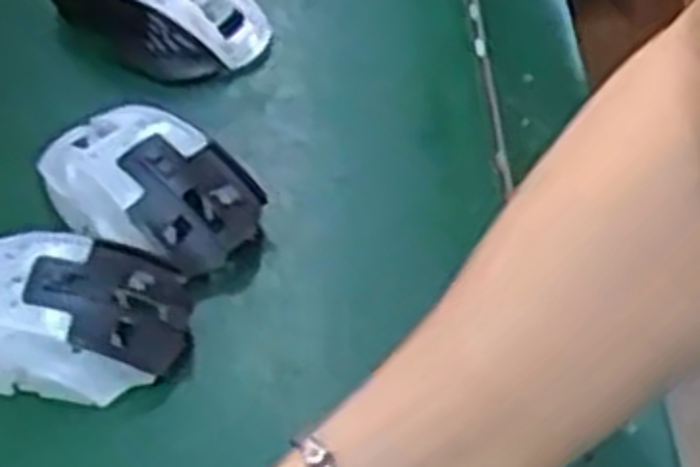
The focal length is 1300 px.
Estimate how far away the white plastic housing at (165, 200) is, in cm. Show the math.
Edges: (46, 145), (261, 229)
True size ~ 10.6 cm
Size in pixels = sqrt((261 - 46)**2 + (229 - 145)**2) = 231 px
Depth = focal length * true size / size in pixels = 1300 * 10.6 / 231 = 59.7 cm
